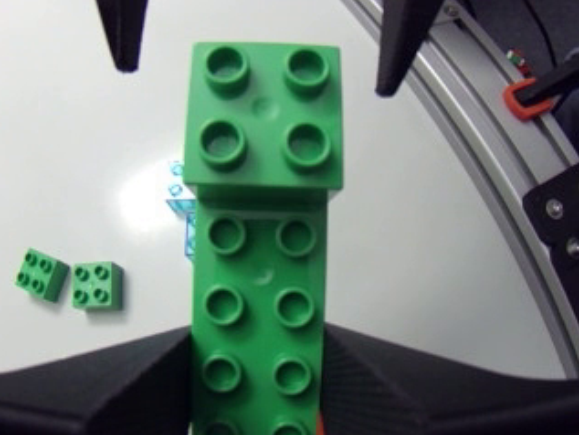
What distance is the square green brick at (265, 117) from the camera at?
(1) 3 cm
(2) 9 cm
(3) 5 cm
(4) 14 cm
2
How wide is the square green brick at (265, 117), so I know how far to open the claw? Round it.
3 cm
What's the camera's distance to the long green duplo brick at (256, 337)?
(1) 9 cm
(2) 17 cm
1
